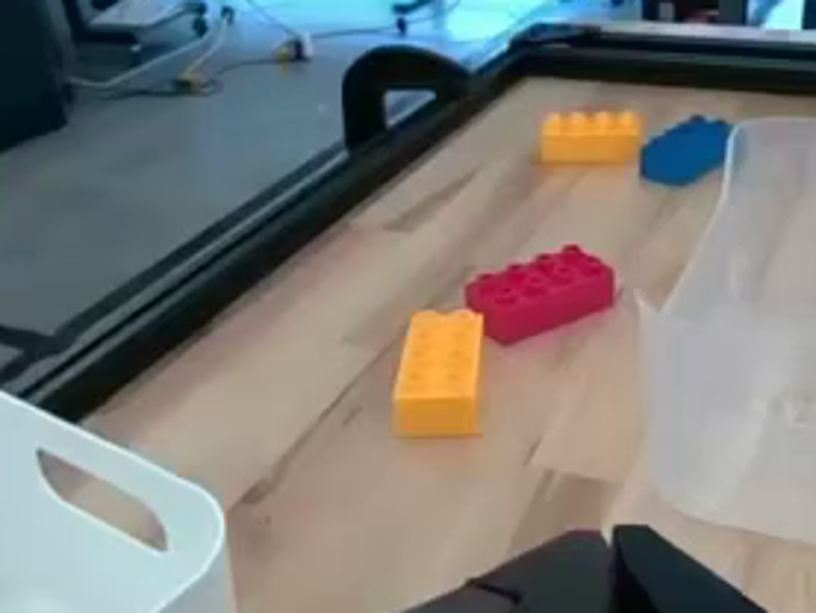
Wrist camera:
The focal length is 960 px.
Of the blue block seen at (687, 148) and the orange brick seen at (437, 378), is the orange brick seen at (437, 378) the one that isn't nearer the camera?
A. yes
B. no
Answer: B. no
Which side of the photo is the blue block seen at (687, 148) not on, left or right?
A. right
B. left
Answer: B. left
If y coordinates were measured upward from the bottom edge of the photo, which of the red block seen at (543, 293) or the blue block seen at (687, 148) would have the larger y?
A. the blue block
B. the red block
Answer: A. the blue block
In a top-to-bottom list of what's in the photo, would the red block seen at (543, 293) be placed ahead of the blue block seen at (687, 148)?
A. no
B. yes
Answer: A. no
To approach the red block seen at (543, 293) from the side facing the blue block seen at (687, 148), do I come in from the left or right, in the camera view?
A. left
B. right
Answer: B. right
